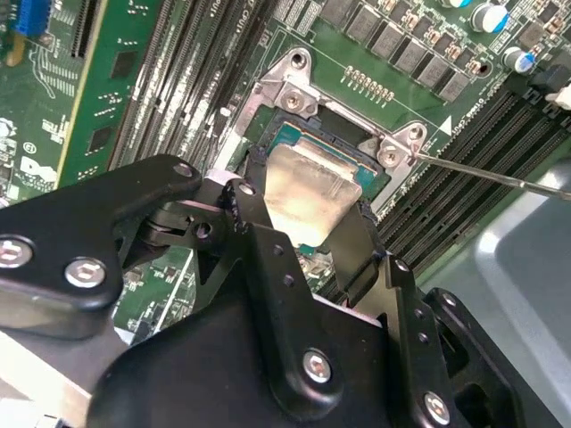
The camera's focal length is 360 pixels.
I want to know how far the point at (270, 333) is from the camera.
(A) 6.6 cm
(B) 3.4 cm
A

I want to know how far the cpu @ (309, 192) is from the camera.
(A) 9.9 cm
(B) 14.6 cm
B

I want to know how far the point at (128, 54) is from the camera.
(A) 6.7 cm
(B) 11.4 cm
B

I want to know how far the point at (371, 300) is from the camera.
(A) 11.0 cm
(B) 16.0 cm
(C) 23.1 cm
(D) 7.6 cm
A

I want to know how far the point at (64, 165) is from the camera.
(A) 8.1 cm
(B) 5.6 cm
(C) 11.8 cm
C

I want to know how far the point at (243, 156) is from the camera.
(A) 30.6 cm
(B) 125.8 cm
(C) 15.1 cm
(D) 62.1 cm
C

